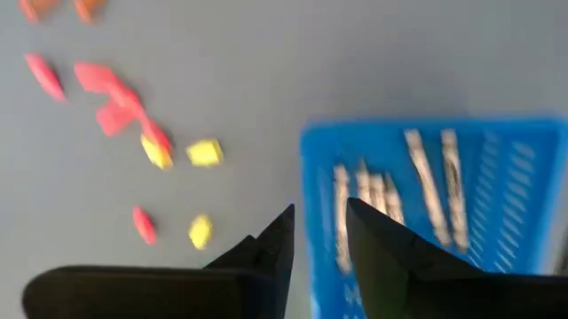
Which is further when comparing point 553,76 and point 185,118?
point 185,118

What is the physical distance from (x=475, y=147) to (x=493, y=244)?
0.197 ft

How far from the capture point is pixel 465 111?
0.18 metres

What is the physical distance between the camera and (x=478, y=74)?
0.559 feet

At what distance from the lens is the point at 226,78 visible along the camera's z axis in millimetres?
201

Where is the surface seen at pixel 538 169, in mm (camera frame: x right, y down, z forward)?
(120, 4, 136)

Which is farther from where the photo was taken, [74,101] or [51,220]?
[51,220]

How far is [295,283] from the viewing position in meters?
0.25

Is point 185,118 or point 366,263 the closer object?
point 366,263

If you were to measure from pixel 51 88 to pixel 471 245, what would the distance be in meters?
0.34

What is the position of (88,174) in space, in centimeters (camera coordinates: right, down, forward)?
(-17.7, 1.1, 25.4)

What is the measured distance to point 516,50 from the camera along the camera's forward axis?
0.16 meters

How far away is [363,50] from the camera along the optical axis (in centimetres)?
17.9

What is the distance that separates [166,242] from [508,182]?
0.26m

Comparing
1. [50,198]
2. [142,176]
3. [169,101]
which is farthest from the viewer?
[50,198]

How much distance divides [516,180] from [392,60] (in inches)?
3.75

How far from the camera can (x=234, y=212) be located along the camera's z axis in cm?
23.5

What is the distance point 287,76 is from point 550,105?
15.9 centimetres

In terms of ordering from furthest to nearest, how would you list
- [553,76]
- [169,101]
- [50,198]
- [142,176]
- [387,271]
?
[50,198], [142,176], [169,101], [553,76], [387,271]

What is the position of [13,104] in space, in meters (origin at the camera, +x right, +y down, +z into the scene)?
(-0.236, -0.051, 0.247)

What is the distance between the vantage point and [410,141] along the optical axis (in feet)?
0.59

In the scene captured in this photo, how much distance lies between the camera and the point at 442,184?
0.19m

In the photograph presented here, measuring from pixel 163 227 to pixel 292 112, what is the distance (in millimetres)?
157
